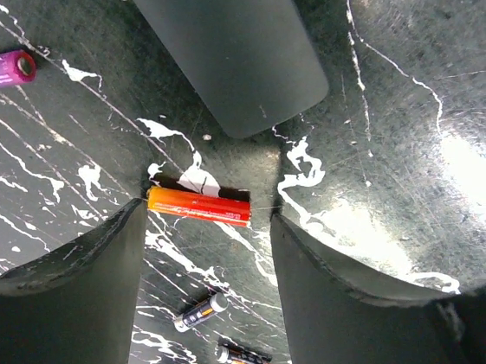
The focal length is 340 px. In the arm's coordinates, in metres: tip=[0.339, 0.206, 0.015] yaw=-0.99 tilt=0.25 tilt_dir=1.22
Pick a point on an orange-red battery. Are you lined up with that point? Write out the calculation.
Orange-red battery: at (163, 200)
Going straight down, the gripper lands at: (210, 214)
Error right in the picture ~ -0.018 m
Error up in the picture ~ 0.015 m
Picture right, in the arm's axes = (cos(yaw), sin(yaw)) = (cos(-0.99), sin(-0.99)) = (0.549, -0.836)
Picture up, in the arm's axes = (-sin(yaw), cos(yaw)) = (0.836, 0.549)
Move = error right * picture right + error up * picture up = -0.018 * (0.549, -0.836) + 0.015 * (0.836, 0.549) = (0.003, 0.023) m
Goal = tip + move = (0.339, 0.206) + (0.003, 0.023) = (0.342, 0.229) m
Distance to move = sqrt(0.003**2 + 0.023**2) = 0.023 m
Lined up (within 0.02 m)? 0.023 >= 0.02, so no
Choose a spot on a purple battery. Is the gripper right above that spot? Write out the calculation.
Purple battery: at (13, 67)
Going straight down, the gripper lands at: (210, 214)
Error right in the picture ~ -0.060 m
Error up in the picture ~ 0.071 m
Picture right, in the arm's axes = (cos(yaw), sin(yaw)) = (cos(-0.99), sin(-0.99)) = (0.549, -0.836)
Picture up, in the arm's axes = (-sin(yaw), cos(yaw)) = (0.836, 0.549)
Move = error right * picture right + error up * picture up = -0.060 * (0.549, -0.836) + 0.071 * (0.836, 0.549) = (0.026, 0.089) m
Goal = tip + move = (0.339, 0.206) + (0.026, 0.089) = (0.365, 0.295) m
Distance to move = sqrt(0.026**2 + 0.089**2) = 0.093 m
Lined up (within 0.02 m)? 0.093 >= 0.02, so no
